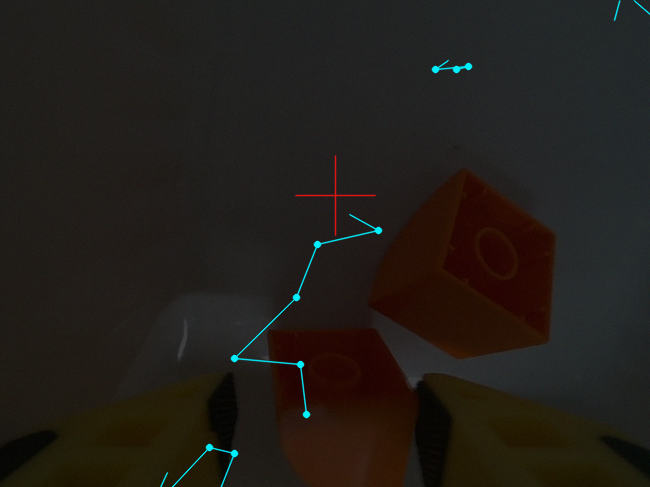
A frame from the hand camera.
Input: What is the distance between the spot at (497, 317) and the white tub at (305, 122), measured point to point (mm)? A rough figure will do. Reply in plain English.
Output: They're about 66 mm apart.
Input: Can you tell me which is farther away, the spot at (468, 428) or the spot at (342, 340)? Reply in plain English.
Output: That would be the spot at (342, 340).
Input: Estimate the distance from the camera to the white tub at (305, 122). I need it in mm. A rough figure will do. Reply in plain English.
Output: The camera is 102 mm from the white tub at (305, 122).
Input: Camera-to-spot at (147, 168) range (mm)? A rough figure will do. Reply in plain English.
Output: It's 89 mm away.
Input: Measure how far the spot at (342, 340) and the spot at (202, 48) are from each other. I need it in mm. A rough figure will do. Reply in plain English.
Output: Roughly 78 mm in a straight line.
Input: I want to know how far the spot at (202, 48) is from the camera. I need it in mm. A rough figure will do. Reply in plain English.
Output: The spot at (202, 48) sits about 93 mm away.
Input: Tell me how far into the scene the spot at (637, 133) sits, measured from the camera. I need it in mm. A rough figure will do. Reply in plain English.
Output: About 104 mm from the camera.
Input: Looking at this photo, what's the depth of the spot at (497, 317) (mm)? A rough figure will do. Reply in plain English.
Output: It's about 88 mm away.
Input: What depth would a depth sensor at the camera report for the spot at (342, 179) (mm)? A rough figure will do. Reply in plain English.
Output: The spot at (342, 179) sits about 106 mm away.
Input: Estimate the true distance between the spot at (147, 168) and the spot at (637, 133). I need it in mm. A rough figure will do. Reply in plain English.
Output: approx 124 mm
